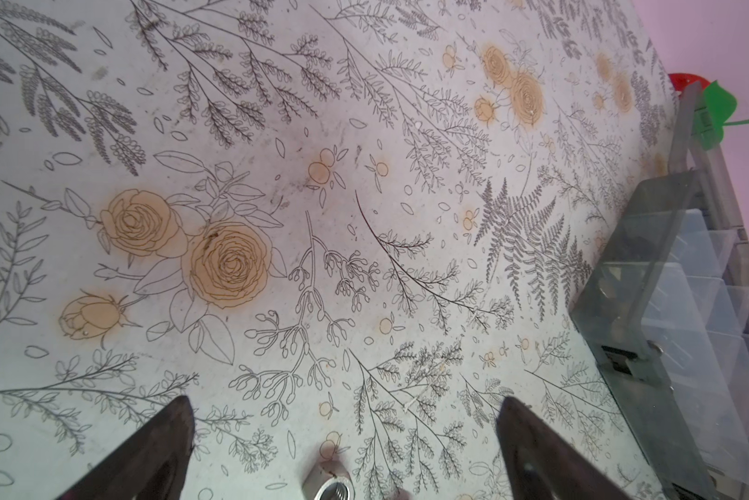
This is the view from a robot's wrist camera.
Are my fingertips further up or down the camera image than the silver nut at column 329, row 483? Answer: Up.
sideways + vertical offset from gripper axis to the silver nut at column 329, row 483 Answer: Left: 0.3 in and down: 3.4 in.
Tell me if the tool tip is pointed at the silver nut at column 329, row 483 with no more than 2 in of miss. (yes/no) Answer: No.
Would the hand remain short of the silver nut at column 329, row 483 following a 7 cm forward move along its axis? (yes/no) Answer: No.
